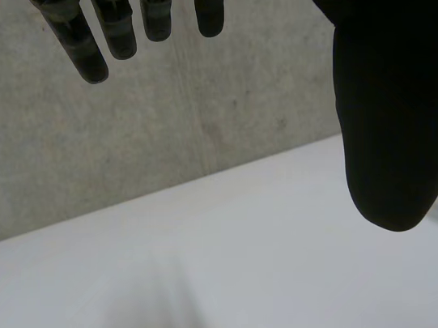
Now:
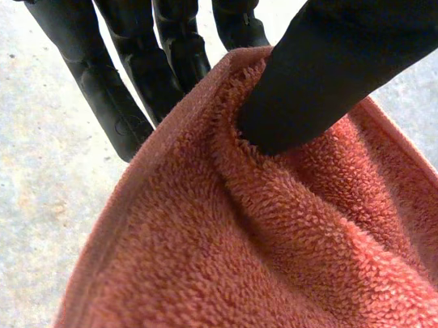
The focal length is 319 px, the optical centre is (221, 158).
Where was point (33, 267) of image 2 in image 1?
[15, 71]
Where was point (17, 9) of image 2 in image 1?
out of view
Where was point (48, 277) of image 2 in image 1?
[33, 83]
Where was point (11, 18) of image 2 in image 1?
out of view
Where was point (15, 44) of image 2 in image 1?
out of view
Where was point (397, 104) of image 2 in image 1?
out of view
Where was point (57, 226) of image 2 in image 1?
[35, 29]
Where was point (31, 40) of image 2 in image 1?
out of view
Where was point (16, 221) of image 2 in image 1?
out of view
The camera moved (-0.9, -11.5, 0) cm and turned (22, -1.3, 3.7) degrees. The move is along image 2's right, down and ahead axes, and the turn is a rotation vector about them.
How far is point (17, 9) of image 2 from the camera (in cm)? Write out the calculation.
Match in image 1: out of view, so can't triangulate
Depth by eye ≈ 65.3 cm
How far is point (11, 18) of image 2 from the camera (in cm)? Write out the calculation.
Match in image 1: out of view, so can't triangulate
Depth by eye ≈ 64.8 cm
